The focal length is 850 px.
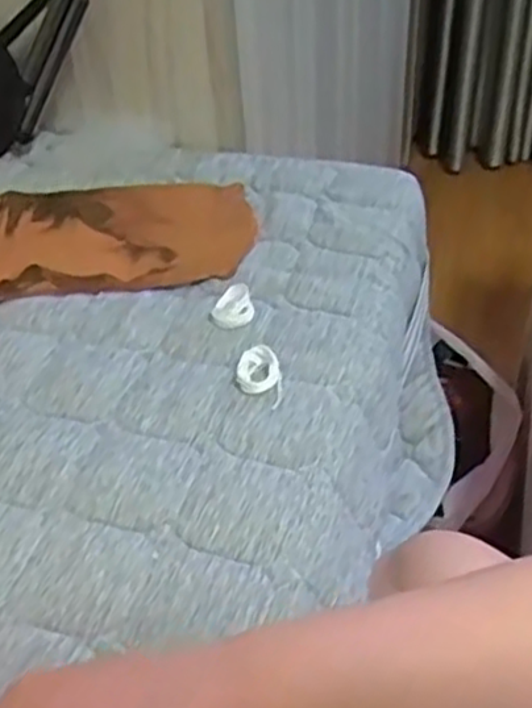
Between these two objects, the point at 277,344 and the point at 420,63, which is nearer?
the point at 277,344

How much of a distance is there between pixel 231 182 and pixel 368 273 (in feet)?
0.48

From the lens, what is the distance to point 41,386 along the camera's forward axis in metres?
0.53

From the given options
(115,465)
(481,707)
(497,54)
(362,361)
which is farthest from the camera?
(497,54)

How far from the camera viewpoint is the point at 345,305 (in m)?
0.56

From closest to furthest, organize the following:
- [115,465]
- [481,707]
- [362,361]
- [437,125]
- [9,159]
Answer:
[481,707] → [115,465] → [362,361] → [9,159] → [437,125]

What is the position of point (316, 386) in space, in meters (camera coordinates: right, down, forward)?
(0.031, 0.020, 0.518)

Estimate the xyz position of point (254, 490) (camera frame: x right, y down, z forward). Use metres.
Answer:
(-0.006, 0.075, 0.466)

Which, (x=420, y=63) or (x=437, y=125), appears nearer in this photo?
(x=420, y=63)

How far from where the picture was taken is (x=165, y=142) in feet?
2.35

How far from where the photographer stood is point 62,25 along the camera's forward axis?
2.088 ft

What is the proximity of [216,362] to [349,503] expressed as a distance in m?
0.12

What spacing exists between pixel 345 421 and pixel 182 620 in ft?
0.51

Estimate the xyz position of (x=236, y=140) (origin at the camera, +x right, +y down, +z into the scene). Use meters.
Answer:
(-0.025, -0.178, 0.713)

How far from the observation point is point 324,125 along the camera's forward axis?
3.372ft

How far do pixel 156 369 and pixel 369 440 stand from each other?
0.464ft

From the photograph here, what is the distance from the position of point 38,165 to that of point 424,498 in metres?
0.44

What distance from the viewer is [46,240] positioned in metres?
0.65

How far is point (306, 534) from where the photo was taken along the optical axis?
17.72 inches

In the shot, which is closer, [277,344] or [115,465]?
[115,465]

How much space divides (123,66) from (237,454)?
0.36 m

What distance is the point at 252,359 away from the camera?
0.53 meters

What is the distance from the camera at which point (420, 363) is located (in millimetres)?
770
